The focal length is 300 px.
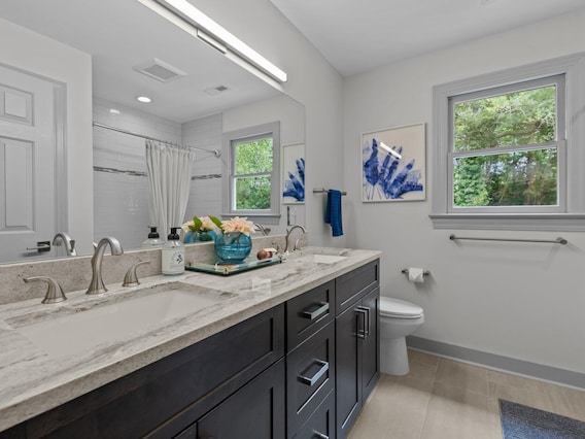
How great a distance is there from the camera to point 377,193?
2.66m

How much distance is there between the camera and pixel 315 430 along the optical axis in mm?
1179

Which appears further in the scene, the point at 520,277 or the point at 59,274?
the point at 520,277

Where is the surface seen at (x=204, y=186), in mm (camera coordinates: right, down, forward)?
(-423, -160, 1430)

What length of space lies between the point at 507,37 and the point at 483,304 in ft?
6.37

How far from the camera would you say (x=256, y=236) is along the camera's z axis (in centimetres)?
184

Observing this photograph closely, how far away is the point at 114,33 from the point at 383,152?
2120mm

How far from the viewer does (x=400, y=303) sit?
226cm

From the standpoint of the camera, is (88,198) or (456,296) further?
(456,296)

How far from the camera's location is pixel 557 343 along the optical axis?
6.68ft

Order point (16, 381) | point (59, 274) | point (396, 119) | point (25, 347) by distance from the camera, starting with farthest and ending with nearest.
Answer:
point (396, 119)
point (59, 274)
point (25, 347)
point (16, 381)

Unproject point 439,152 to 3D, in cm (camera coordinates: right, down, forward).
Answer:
(116, -53, 239)

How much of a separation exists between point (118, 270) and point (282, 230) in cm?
110

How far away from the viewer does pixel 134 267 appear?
3.43ft

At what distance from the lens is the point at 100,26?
1.02 meters

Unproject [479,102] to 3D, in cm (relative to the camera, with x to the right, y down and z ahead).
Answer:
(145, -91, 235)

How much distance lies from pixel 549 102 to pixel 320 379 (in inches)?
95.1

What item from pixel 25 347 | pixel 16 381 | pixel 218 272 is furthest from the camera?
pixel 218 272

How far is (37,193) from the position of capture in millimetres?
885

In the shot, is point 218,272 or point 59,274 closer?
point 59,274

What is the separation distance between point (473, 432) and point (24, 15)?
8.30 feet

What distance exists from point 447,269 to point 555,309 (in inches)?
26.7

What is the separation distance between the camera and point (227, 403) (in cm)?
75
